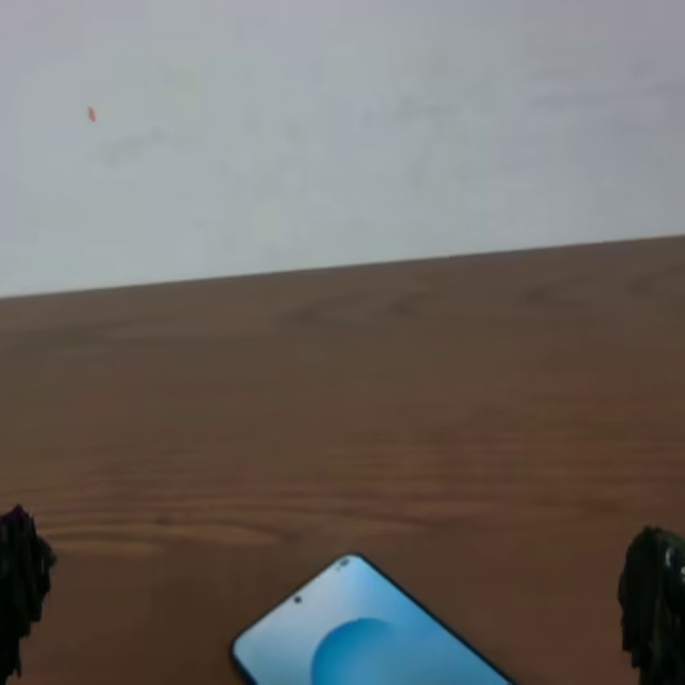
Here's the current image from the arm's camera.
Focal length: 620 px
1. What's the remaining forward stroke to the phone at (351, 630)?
around 0.110 metres
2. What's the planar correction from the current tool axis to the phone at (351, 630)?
right: 0.008 metres, down: 0.152 metres
